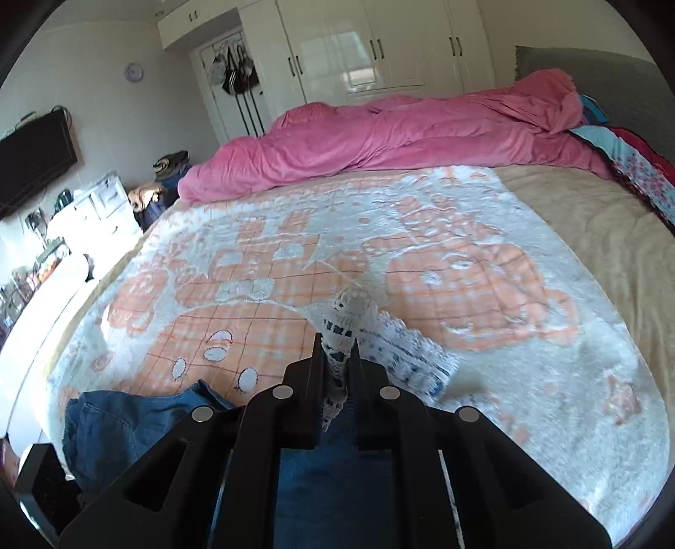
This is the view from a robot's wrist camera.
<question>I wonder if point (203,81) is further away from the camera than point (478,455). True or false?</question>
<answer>true</answer>
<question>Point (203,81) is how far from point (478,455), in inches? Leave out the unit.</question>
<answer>150.0</answer>
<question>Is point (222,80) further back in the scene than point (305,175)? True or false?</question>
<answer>true</answer>
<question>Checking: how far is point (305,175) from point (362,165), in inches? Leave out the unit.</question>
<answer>6.6</answer>
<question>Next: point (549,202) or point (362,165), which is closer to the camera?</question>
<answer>point (549,202)</answer>
